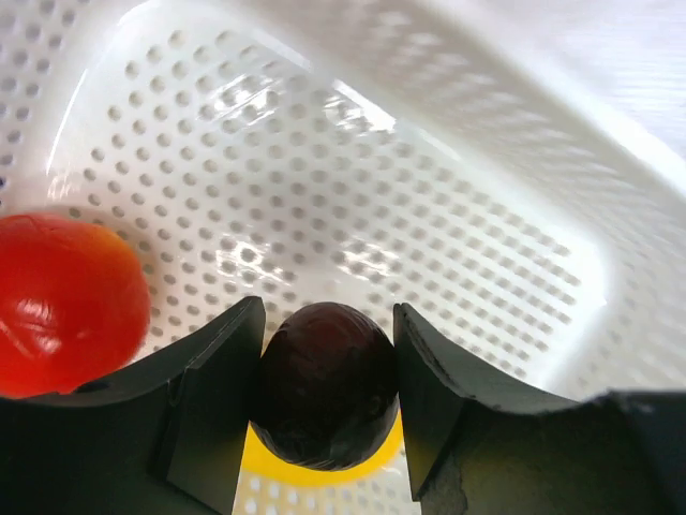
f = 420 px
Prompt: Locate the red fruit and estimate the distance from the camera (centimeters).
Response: 65,304, 16.0 cm

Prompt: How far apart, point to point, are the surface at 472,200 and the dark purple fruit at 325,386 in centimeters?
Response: 13.6 cm

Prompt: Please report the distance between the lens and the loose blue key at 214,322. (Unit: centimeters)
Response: This image doesn't seem to have a loose blue key in it.

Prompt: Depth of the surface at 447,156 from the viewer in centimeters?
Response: 20.9 cm

